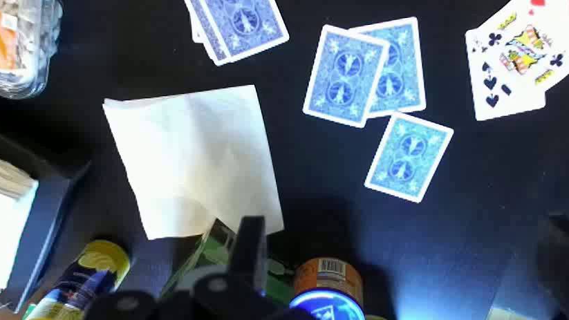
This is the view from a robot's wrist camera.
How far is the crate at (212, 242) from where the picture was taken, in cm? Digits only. 53.1
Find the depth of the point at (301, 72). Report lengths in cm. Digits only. 48.6
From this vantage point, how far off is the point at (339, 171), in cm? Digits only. 52.8
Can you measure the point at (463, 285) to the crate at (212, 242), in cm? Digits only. 29.2
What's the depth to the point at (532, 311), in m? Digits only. 0.889
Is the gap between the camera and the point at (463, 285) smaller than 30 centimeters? No.
